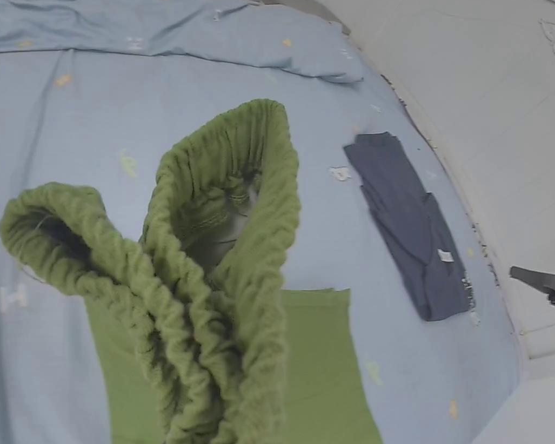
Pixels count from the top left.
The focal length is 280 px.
Input: Need depth of the point at <373, 42> from the camera. No need to be exact. Answer in a sentence.
Output: The distance from the camera to the point at <373, 42> is 45 inches.
Input: Could you work out the distance between the point at <47, 157> and the point at <442, 428>? No need to be exact. Answer in a sentence.
Output: The distance from the point at <47, 157> to the point at <442, 428> is 29 inches.
Input: Identify the one closer to the camera: the point at <149, 430> or the point at <311, 398>. Answer in a sentence.
Output: Between the point at <149, 430> and the point at <311, 398>, the lens is nearest to the point at <149, 430>.
Input: does the camera sit more than 28 inches from the point at <442, 428>
Write 1 for yes and 0 for no.
Output: 0
